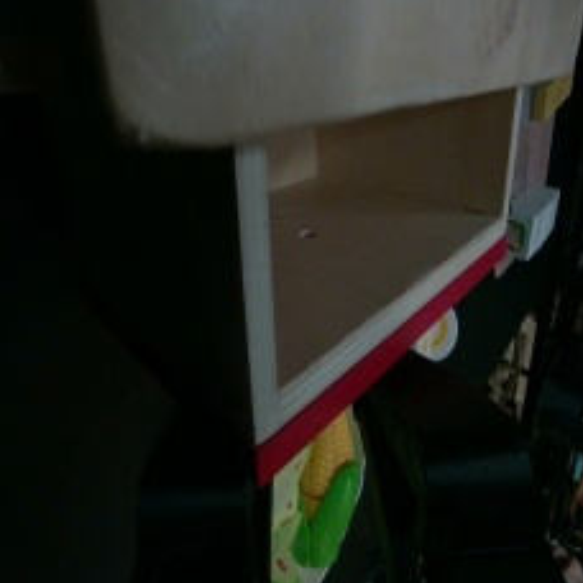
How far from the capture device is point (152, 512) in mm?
70

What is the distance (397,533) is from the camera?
0.334 ft

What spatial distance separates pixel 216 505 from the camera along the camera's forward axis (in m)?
0.07

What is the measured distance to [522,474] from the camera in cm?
7.0

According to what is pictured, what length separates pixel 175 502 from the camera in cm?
7.0

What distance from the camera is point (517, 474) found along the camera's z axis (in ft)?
0.23
